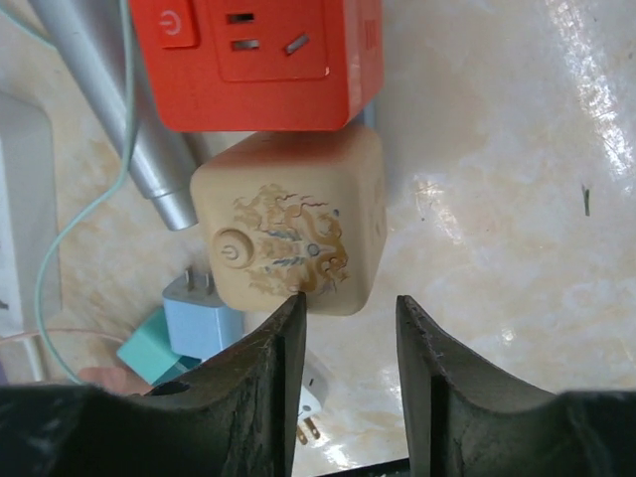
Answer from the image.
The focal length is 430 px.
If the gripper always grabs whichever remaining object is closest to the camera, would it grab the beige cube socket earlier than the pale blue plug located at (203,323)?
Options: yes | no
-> yes
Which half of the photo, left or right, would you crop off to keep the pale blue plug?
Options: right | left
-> right
